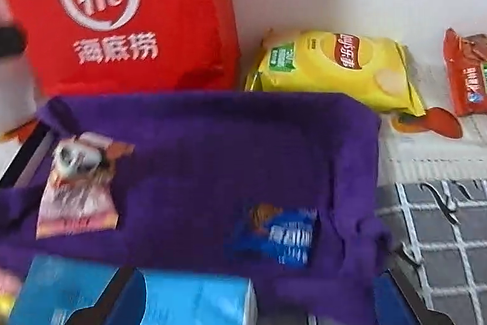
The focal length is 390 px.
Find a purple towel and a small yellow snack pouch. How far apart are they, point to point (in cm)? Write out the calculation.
Purple towel: pixel (216, 154), depth ≈ 36.3 cm
Small yellow snack pouch: pixel (366, 69), depth ≈ 39.4 cm
Difference in the image plane ≈ 18.1 cm
Depth difference = 39.4 - 36.3 = 3.1 cm
Distance = sqrt(difference in the image plane^2 + depth difference^2) = sqrt(18.1^2 + 3.1^2) = 18.4 cm
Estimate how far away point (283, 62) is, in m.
0.393
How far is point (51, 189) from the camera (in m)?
0.289
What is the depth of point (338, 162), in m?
0.325
